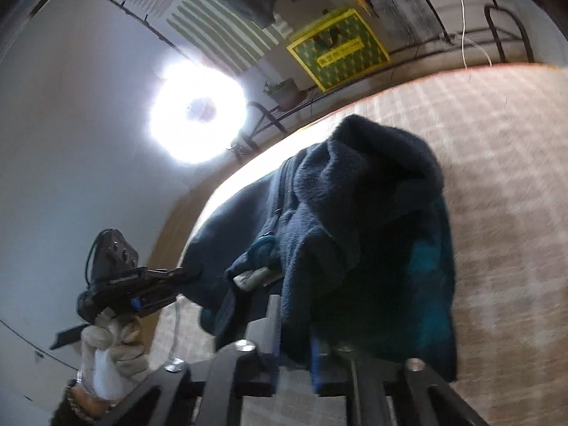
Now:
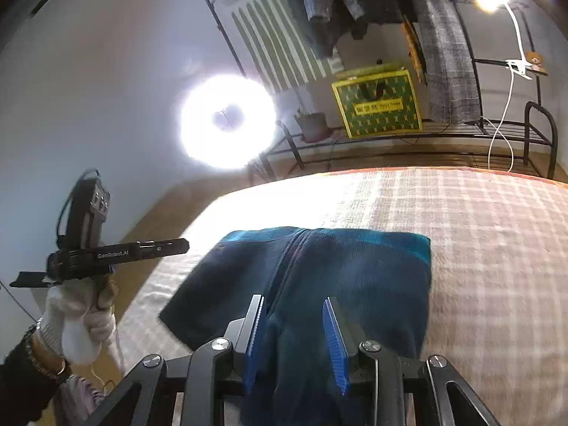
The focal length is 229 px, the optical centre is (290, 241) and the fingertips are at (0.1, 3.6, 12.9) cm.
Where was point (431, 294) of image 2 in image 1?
[447, 195]
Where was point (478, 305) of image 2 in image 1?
[503, 193]
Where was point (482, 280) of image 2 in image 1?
[497, 167]
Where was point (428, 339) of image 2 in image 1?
[457, 244]
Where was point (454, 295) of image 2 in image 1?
[472, 189]
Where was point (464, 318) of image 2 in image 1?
[492, 209]
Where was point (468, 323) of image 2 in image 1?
[498, 214]
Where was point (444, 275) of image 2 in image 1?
[454, 172]
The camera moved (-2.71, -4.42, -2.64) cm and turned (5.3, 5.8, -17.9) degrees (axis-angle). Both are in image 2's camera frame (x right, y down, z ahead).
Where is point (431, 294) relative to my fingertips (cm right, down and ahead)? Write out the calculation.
Match in image 1: (447, 195)
Lens distortion: too large to triangulate
Depth by eye ~ 23.2 cm
Right of the camera ~ 17.0 cm
Down from the camera ~ 6.3 cm
From the fingertips = (right, down, depth) - fingertips = (17.0, 6.3, 23.2) - (0.1, 3.6, 12.9) = (16.9, 2.7, 10.3) cm
Between the fingers? no
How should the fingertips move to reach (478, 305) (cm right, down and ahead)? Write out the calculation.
Match in image 1: (503, 193)
Lens distortion: too large to triangulate
Depth by eye ~ 19.1 cm
Right of the camera ~ 21.8 cm
Down from the camera ~ 7.5 cm
From the fingertips = (right, down, depth) - fingertips = (21.8, 7.5, 19.1) - (0.1, 3.6, 12.9) = (21.7, 3.9, 6.2) cm
Between the fingers? no
